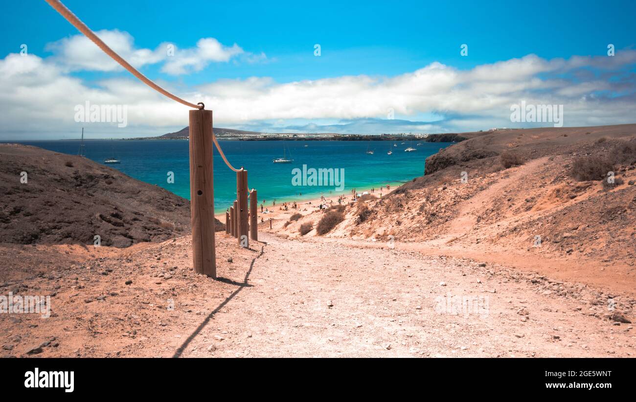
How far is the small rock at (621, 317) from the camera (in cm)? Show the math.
Endpoints: (609, 317), (631, 322)
True size ~ 31.9 cm
Size in pixels = sqrt((631 - 609)**2 + (322 - 317)**2) = 23 px
Focal length ~ 400 px
Distance from the camera = focal length * true size / size in pixels = 400 * 31.9 / 23 = 554.8 cm
